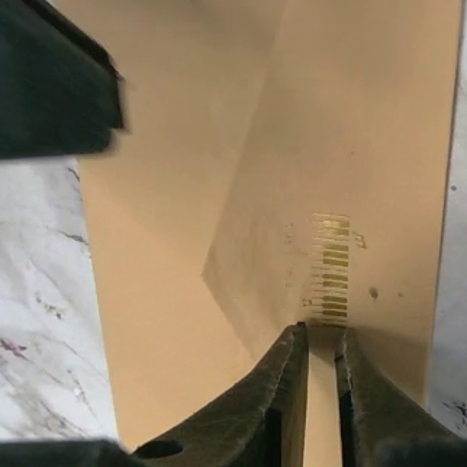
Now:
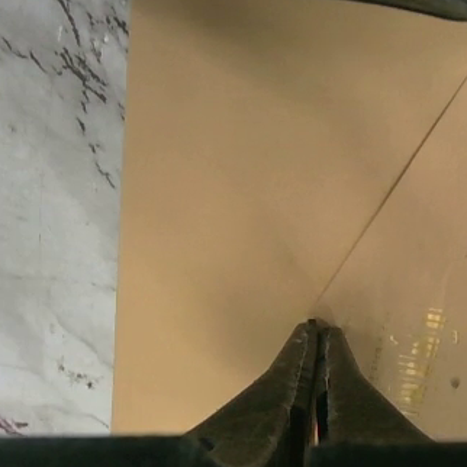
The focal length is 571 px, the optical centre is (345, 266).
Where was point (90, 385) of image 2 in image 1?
[59, 315]
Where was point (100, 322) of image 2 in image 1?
[56, 261]
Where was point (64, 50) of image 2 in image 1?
out of view
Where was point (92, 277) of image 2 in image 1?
[44, 221]
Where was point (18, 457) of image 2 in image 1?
on the gripper
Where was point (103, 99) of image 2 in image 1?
hidden
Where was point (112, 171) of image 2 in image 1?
hidden
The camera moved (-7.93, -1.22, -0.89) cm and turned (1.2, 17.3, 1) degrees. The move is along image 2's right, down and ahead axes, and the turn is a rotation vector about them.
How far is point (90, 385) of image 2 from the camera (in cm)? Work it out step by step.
Match in image 1: (59, 315)
Lens distortion: small
With the camera's turn undone = (59, 315) rotated by (-1.2, -17.3, -1) degrees = (-204, 348)
Shift in x = -204 − 90 = -294 px
Pixels from centre = -204 − 345 = -549 px
Depth = (focal length × move right − pixels from centre × move ahead) ÷ shift = (571 × (-7.93) − (-549) × (-0.89)) ÷ (-294) = (-4528.03 − 488.61) ÷ (-294) = -5016.64 ÷ (-294) = 17.1 cm
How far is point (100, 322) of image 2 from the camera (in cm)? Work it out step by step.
Match in image 1: (56, 261)
Lens distortion: small
With the camera's turn undone = (56, 261) rotated by (-1.2, -17.3, -1) degrees = (-209, 281)
Shift in x = -209 − 100 = -309 px
Pixels from centre = -209 − 345 = -554 px
Depth = (focal length × move right − pixels from centre × move ahead) ÷ shift = (571 × (-7.93) − (-554) × (-0.89)) ÷ (-309) = (-4528.03 − 493.06) ÷ (-309) = -5021.09 ÷ (-309) = 16.2 cm
